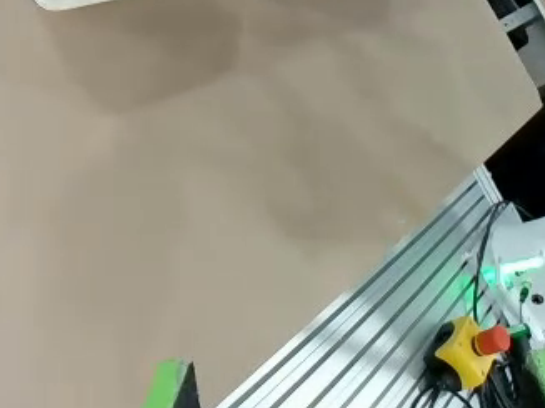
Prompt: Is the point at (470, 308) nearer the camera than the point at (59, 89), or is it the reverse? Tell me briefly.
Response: It's the point at (59, 89).

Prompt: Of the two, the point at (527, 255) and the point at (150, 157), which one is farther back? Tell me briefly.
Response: The point at (527, 255) is further away.

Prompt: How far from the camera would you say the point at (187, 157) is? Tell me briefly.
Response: The depth is 46.9cm.

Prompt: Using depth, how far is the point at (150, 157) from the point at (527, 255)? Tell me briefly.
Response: That's roughly 72.8cm.

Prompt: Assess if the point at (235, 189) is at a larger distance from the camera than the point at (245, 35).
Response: No.

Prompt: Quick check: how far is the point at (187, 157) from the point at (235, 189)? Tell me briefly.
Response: approx 4.8cm

